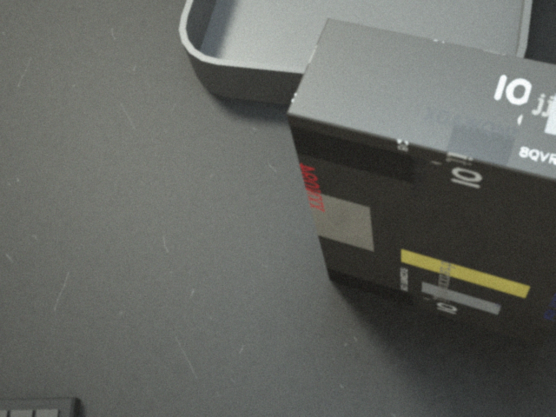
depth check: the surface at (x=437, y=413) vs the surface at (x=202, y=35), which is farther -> The surface at (x=202, y=35).
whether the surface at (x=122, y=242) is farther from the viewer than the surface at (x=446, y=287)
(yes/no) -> Yes.
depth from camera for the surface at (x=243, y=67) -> About 0.597 metres.
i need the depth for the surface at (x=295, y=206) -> About 0.590 metres.
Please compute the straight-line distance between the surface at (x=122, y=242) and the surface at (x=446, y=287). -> About 0.259 metres.
